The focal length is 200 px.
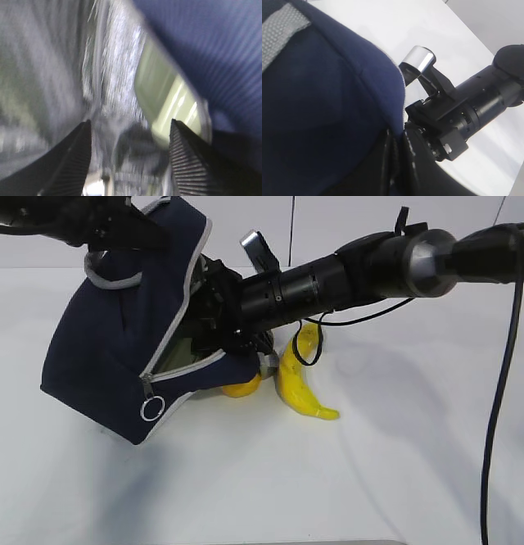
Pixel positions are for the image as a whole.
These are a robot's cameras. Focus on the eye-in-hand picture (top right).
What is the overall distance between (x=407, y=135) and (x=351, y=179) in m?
0.04

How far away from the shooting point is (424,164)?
80 mm

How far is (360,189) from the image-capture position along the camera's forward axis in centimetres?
6.3

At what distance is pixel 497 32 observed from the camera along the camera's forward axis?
725 millimetres

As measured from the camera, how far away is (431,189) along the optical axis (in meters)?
0.06

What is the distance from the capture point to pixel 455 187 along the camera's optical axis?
6.5 cm

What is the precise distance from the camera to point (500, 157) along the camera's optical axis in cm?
50.1

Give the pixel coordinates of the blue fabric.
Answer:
(323, 102)

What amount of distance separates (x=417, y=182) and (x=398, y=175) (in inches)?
1.34

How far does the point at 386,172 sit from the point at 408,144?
2.1 cm

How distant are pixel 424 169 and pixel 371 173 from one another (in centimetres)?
2.0

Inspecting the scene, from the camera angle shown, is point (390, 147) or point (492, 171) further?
point (492, 171)

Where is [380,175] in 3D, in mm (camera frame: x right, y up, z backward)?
(-4, -30, -72)

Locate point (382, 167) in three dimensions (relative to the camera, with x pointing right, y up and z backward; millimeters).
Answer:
(-4, -29, -77)

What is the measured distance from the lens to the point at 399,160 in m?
0.10

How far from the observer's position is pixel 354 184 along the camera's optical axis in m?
0.07
